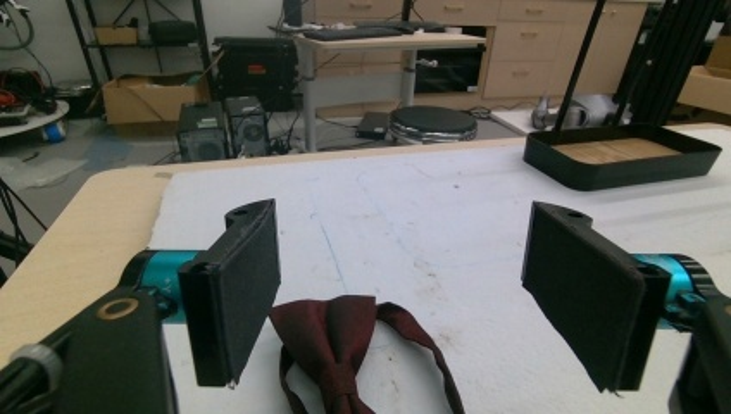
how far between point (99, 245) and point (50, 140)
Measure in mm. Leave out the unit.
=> 2528
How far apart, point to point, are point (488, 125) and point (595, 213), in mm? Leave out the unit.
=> 2444
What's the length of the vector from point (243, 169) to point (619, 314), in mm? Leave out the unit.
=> 374
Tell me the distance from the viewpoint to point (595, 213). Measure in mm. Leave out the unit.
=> 340
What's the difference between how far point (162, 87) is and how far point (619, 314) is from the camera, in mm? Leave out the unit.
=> 2076
